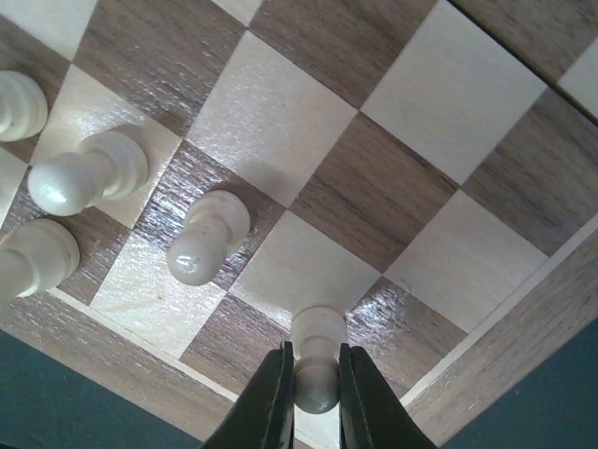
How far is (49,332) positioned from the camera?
0.122 meters

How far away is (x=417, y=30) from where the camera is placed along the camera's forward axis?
85mm

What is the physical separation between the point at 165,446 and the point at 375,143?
0.153 m

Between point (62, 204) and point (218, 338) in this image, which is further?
point (218, 338)

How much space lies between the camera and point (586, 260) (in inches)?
3.93

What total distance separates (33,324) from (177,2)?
10.1cm

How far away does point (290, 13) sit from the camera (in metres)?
0.086

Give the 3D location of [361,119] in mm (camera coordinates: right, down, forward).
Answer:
(14, -24, 93)

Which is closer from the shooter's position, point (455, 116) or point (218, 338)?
point (455, 116)

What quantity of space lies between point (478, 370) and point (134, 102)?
0.382 ft

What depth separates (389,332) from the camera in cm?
11.2

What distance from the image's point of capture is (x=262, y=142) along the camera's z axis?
0.096 m

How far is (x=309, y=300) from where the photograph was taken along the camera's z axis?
11.0 cm

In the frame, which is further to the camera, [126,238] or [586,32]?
[126,238]

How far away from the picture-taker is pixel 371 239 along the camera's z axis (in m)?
0.103

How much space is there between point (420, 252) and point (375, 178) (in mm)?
23

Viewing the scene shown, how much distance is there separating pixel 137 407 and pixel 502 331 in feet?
0.459

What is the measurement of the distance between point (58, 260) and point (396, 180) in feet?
0.289

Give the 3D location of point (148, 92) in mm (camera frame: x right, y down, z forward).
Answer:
(-35, -31, 95)

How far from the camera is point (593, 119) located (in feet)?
0.290

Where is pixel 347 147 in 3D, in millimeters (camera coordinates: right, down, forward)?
(12, -18, 95)
